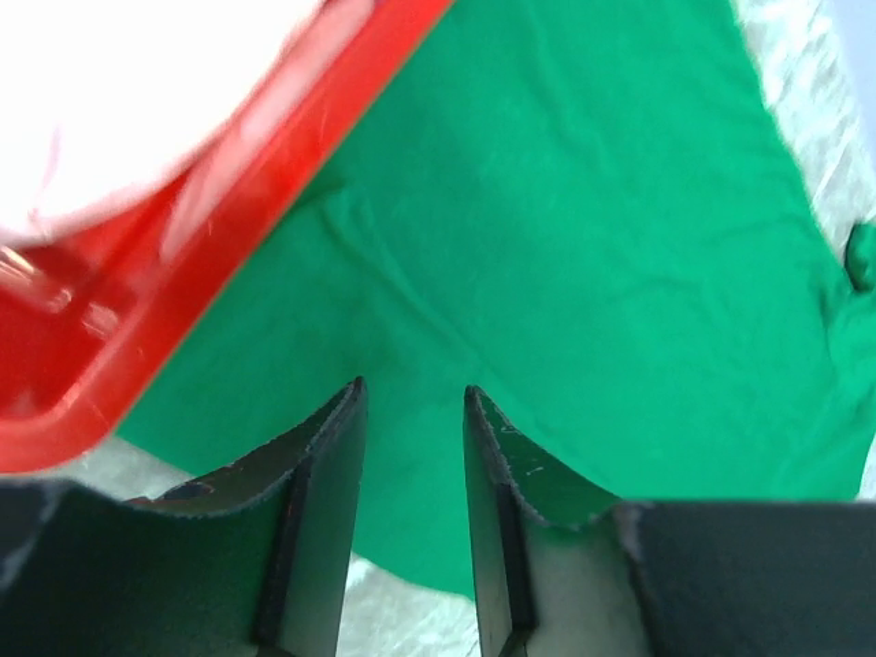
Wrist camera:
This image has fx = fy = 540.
Query: I need the distance between the fingertips and the green cloth at (564, 222). No need to be exact. Reply in plain English.
Result: From the end effector fingertips to the green cloth at (564, 222) it is 16 centimetres.
